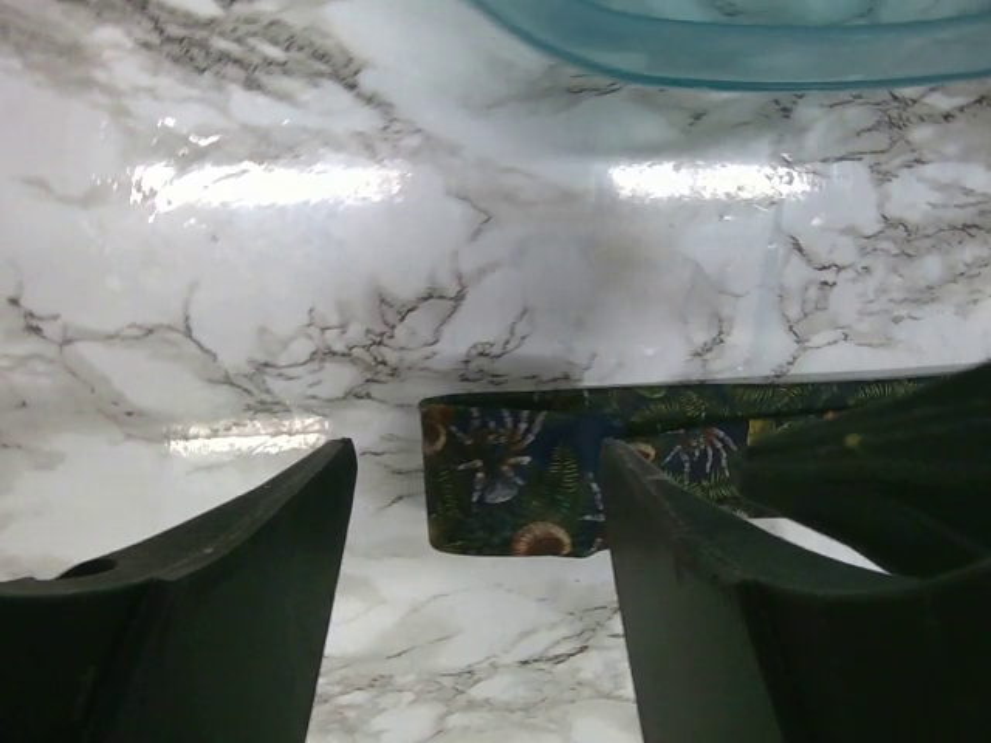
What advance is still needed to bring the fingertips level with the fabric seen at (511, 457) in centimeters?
2.3 centimeters.
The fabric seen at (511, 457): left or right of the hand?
Right.
